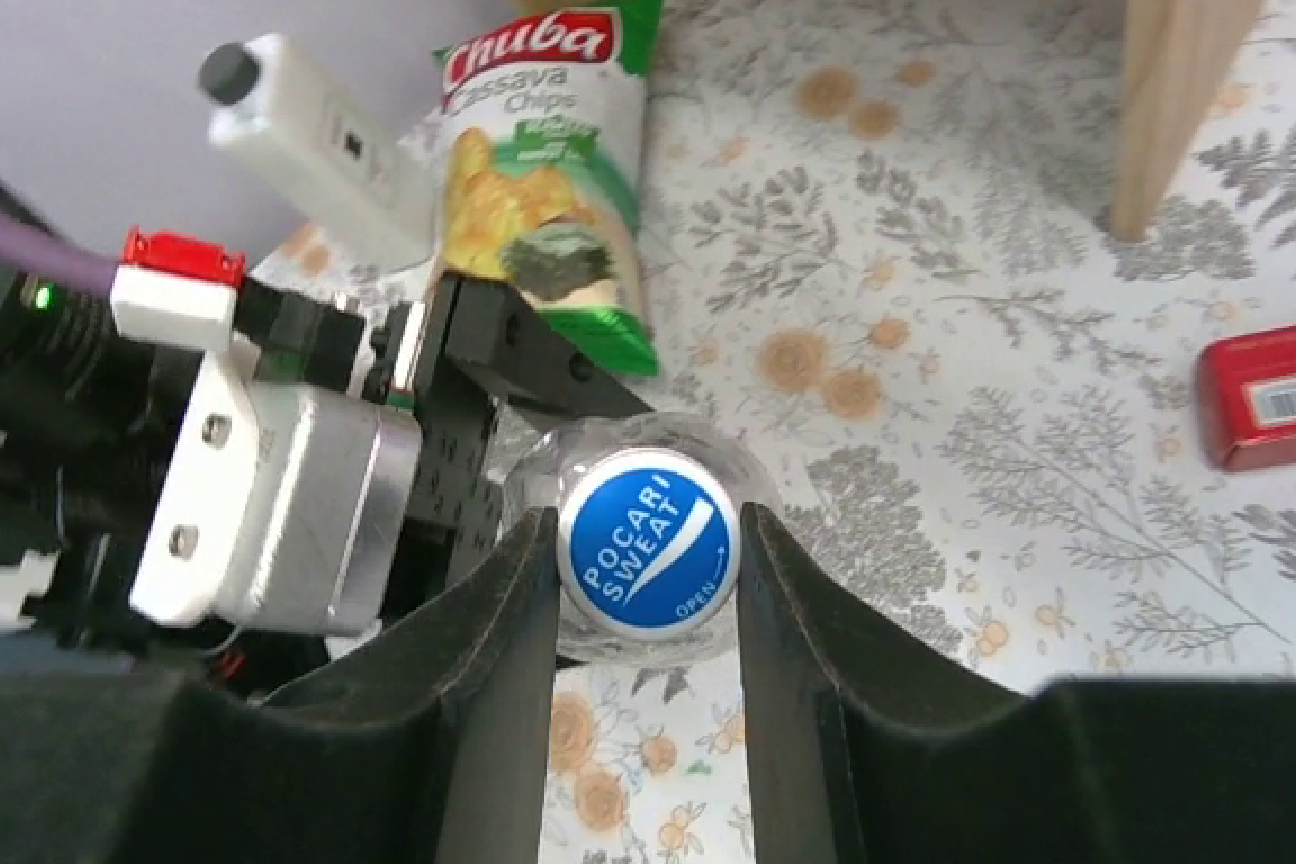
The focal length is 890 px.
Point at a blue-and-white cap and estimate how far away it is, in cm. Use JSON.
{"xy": [646, 520], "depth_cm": 13.8}
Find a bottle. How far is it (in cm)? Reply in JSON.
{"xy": [286, 120], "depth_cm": 51.7}
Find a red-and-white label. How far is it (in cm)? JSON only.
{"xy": [565, 32], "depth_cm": 53.6}
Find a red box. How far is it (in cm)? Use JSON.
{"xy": [1285, 392], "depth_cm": 35.7}
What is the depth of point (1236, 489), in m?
0.389
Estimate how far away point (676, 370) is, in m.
0.524
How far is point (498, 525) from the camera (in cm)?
25.4
